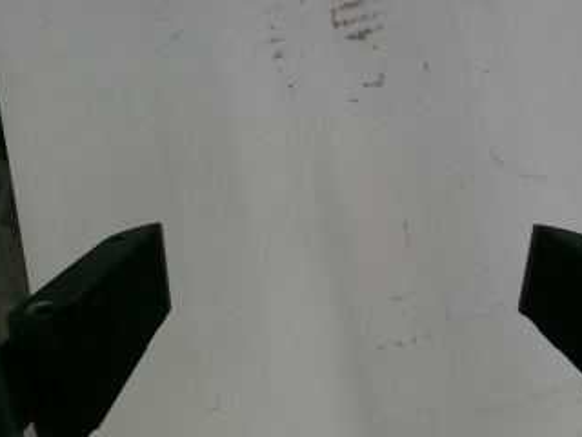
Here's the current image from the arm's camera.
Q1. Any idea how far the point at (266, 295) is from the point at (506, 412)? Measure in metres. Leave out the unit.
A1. 0.160

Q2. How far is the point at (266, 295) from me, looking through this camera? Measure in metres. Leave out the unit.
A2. 0.245

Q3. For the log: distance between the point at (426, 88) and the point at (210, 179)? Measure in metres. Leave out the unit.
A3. 0.150

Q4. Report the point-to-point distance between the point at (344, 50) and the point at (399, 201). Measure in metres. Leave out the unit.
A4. 0.104

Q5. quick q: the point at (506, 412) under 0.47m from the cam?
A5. Yes

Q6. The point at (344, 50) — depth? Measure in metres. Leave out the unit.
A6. 0.254

